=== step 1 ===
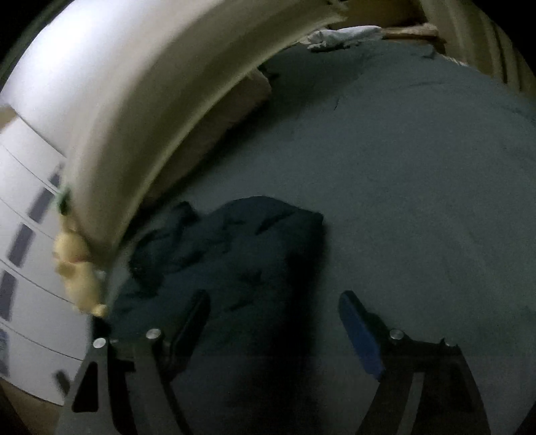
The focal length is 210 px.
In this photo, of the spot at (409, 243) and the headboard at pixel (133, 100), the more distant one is the headboard at pixel (133, 100).
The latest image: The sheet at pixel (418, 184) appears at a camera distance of four inches.
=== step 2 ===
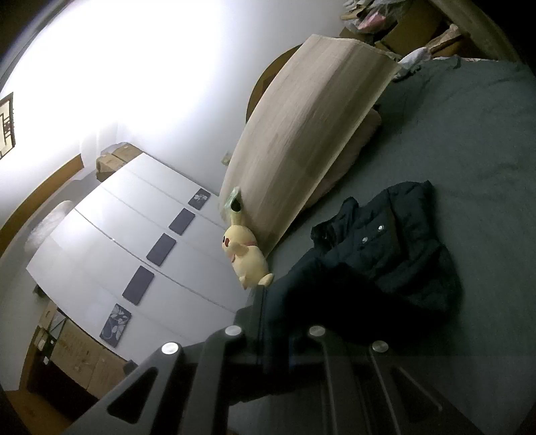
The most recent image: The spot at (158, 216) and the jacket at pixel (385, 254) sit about seventy-nine inches from each other.
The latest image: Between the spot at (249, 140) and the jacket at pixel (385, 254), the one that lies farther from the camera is the spot at (249, 140).
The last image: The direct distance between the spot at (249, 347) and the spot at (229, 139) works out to eighty-five inches.
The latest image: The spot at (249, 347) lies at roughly three inches from the camera.
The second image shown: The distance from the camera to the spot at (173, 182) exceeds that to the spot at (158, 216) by twelve inches.
